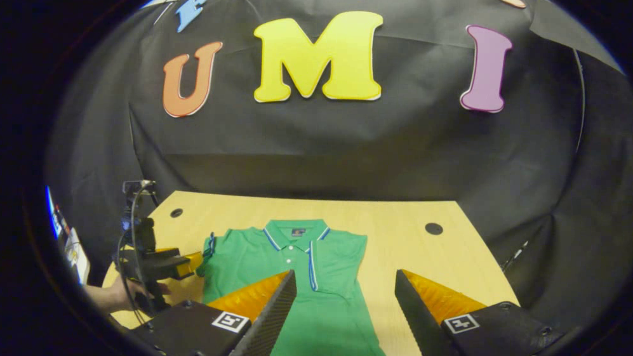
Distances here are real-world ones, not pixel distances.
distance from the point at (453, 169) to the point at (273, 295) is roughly 63 centimetres
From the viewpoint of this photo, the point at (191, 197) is 70 centimetres away.
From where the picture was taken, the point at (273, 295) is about 10 centimetres away.
